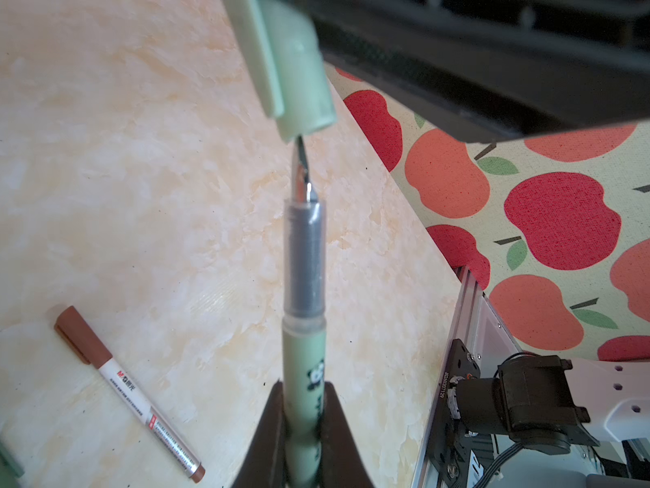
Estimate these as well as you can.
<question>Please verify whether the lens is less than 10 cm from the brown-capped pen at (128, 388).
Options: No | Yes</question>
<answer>No</answer>
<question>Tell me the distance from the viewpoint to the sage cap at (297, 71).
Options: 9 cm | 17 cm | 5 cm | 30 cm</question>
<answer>5 cm</answer>
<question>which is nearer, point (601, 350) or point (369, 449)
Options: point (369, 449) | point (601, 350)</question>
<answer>point (369, 449)</answer>
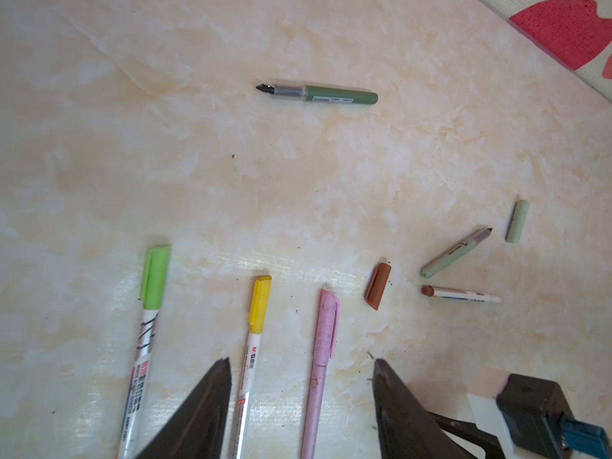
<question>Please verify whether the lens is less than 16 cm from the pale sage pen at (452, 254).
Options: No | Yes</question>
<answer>No</answer>
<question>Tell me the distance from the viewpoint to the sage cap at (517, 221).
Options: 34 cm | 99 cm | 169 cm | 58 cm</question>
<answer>34 cm</answer>
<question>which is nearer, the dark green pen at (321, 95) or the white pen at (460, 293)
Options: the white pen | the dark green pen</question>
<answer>the dark green pen</answer>
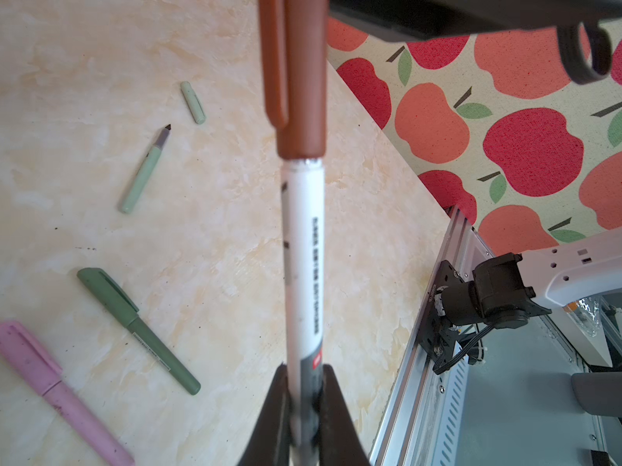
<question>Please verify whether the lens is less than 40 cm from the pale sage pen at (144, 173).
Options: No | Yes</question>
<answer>Yes</answer>
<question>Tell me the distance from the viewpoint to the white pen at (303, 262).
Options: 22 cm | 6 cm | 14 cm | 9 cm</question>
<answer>6 cm</answer>
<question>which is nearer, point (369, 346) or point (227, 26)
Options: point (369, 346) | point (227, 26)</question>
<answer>point (369, 346)</answer>
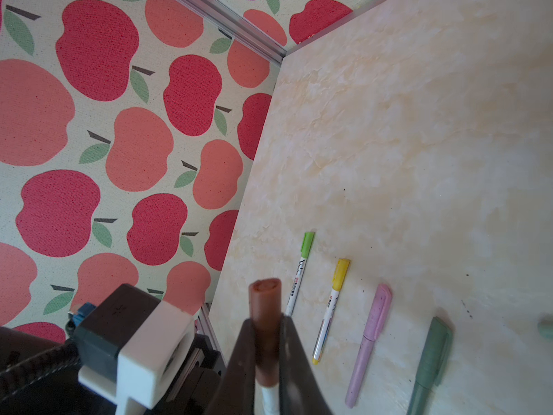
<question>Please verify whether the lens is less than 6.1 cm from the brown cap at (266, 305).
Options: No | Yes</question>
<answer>No</answer>
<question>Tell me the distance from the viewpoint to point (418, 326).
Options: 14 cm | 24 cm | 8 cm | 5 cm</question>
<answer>24 cm</answer>
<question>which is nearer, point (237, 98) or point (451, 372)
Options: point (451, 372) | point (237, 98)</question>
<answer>point (451, 372)</answer>
